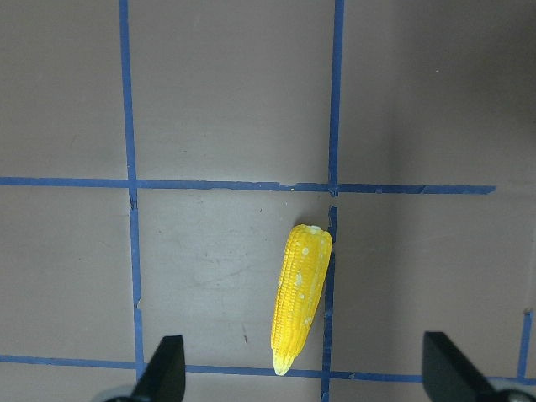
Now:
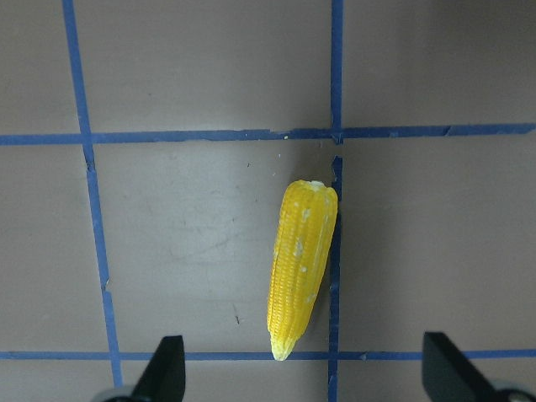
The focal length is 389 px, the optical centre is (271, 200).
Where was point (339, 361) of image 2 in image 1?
[331, 380]
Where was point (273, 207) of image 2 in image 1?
[280, 245]
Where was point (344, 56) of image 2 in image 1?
[340, 129]
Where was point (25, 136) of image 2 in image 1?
[84, 179]
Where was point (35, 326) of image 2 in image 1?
[75, 337]
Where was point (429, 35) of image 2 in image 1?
[407, 115]
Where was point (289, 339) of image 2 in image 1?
[288, 356]
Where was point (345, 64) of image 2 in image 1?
[340, 134]
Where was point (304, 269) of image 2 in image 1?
[302, 296]
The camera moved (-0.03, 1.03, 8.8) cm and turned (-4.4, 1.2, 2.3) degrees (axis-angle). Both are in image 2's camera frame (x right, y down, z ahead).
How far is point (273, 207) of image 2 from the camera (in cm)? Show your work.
Match in image 1: (280, 245)
Lens distortion: small
Without the rotation = (280, 245) rotated by (4.4, -1.2, -2.3) degrees = (273, 215)
Parallax in y = 215 − 207 = 8 px, too small to triangulate
Estimated depth ≈ 38.8 cm
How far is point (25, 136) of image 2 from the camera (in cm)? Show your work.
Match in image 1: (84, 179)
Lens distortion: small
Without the rotation = (84, 179) rotated by (4.4, -1.2, -2.3) degrees = (71, 156)
Parallax in x = 71 − 25 = 46 px
Pixels from centre = 71 − 271 = -200 px
Depth = (focal length × move right − pixels from centre × move ahead) ÷ parallax = (389 × (-0.03) − (-200) × 8.8) ÷ 46 = (-11.67 − (-1760)) ÷ 46 = 1748.33 ÷ 46 = 38.0 cm
